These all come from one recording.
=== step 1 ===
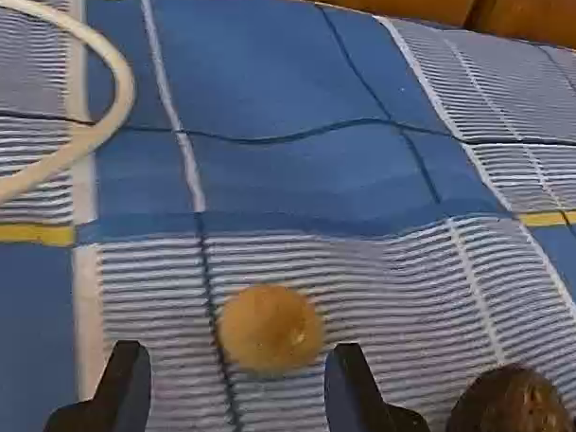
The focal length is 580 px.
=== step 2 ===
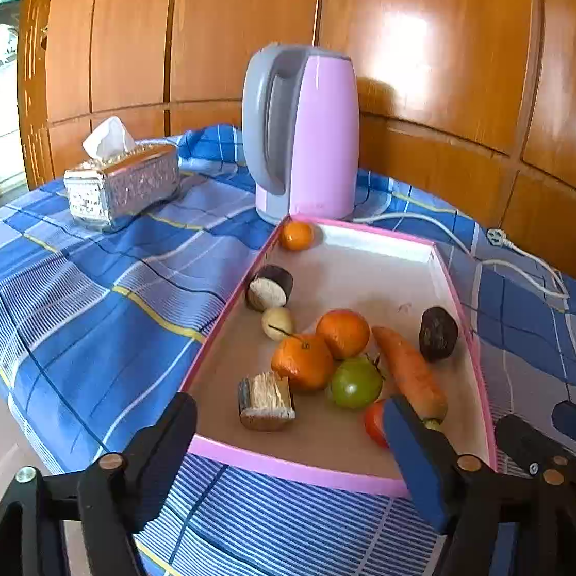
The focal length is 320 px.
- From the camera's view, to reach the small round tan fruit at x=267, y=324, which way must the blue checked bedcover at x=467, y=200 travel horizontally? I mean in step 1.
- left
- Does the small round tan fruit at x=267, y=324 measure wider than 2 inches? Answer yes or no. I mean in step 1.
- no
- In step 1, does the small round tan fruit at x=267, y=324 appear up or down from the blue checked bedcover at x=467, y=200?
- down
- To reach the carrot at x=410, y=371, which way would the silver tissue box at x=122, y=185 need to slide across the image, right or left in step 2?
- right
